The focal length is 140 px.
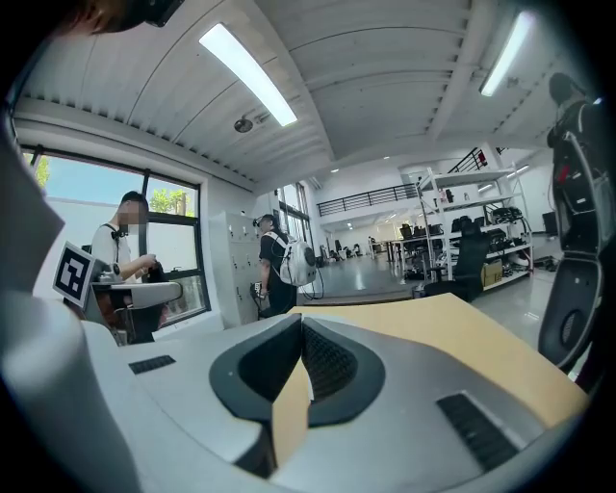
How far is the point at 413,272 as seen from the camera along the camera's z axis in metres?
2.21

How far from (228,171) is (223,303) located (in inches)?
88.12

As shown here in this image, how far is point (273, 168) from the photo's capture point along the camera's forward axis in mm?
2585

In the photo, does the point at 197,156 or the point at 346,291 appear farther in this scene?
the point at 346,291

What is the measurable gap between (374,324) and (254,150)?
2.60 metres

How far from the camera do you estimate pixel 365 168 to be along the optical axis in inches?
168.84

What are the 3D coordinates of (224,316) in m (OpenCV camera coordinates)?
(-1.200, 1.035, 1.863)

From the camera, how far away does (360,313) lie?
70.6 cm

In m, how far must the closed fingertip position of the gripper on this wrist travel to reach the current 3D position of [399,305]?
0.80

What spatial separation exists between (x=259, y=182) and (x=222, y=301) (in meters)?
2.45

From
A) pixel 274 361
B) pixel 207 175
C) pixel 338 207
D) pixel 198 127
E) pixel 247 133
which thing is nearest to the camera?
pixel 274 361

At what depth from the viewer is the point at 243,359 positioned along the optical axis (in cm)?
6.5

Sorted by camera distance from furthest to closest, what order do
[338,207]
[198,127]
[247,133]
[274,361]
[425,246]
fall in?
[338,207], [425,246], [247,133], [198,127], [274,361]

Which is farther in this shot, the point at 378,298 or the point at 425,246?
the point at 425,246

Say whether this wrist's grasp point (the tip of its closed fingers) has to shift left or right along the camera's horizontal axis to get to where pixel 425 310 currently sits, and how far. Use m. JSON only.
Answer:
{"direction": "right", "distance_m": 0.574}

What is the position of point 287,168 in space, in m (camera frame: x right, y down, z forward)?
(-0.367, -1.511, 2.633)

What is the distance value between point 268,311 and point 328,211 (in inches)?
155.19

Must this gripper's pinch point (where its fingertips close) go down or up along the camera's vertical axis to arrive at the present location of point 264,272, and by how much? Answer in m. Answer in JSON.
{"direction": "down", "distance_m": 0.198}

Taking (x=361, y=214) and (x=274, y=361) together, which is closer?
(x=274, y=361)

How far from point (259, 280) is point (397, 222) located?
455.1 cm

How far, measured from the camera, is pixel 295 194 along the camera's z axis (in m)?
4.77

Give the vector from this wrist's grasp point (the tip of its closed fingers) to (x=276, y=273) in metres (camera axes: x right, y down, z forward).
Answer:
(-0.278, 0.216, 1.274)

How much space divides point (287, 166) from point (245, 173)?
2.728 ft

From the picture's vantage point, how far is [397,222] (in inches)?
171.51

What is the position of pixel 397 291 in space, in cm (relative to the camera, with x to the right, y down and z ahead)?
(141.4, 70.1, 199.5)

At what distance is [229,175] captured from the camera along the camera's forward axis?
2.32m

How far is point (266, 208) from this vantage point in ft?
11.15
